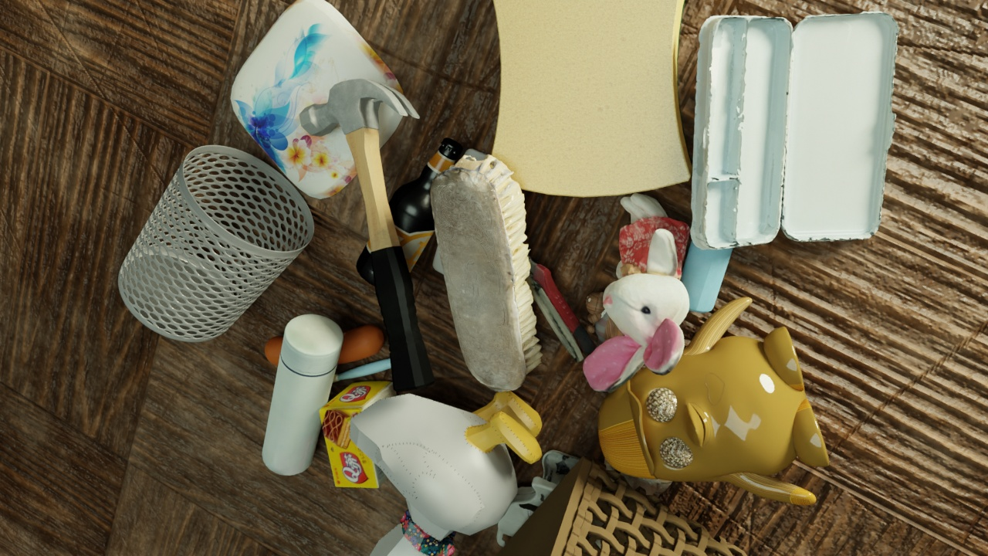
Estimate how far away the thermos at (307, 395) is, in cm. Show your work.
Edges: (318, 315), (282, 475)
Real size parallel to the image plane ≈ 19.8 cm
Size in the image = √((318 − 282)² + (475 − 315)²) = 164 px
Focal length ≈ 710 px
Depth = focal length × real size / size in the image = 710 × 19.8 / 164 = 85.7 cm
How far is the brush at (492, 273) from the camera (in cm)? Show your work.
Edges: (470, 155), (495, 391)
Real size parallel to the image plane ≈ 24.5 cm
Size in the image = √((495 − 470)² + (391 − 155)²) = 237 px
Depth = focal length × real size / size in the image = 710 × 24.5 / 237 = 73.4 cm
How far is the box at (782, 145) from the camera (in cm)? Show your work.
Edges: (808, 16), (808, 241)
Real size parallel to the image plane ≈ 20.4 cm
Size in the image = 241 − 16 = 225 px
Depth = focal length × real size / size in the image = 710 × 20.4 / 225 = 64.4 cm
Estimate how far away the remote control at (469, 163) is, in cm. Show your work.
Edges: (478, 150), (433, 268)
Real size parallel to the image plane ≈ 14.1 cm
Size in the image = √((478 − 433)² + (268 − 150)²) = 126 px
Depth = focal length × real size / size in the image = 710 × 14.1 / 126 = 79.5 cm
